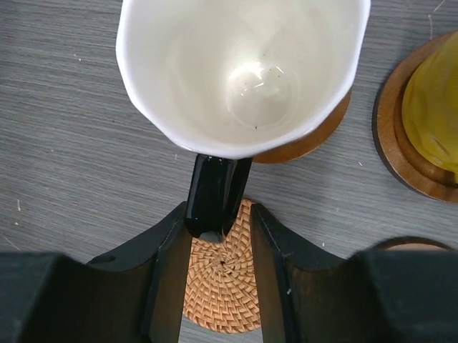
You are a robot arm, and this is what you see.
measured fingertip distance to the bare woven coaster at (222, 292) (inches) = 3.9
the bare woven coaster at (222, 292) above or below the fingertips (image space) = below
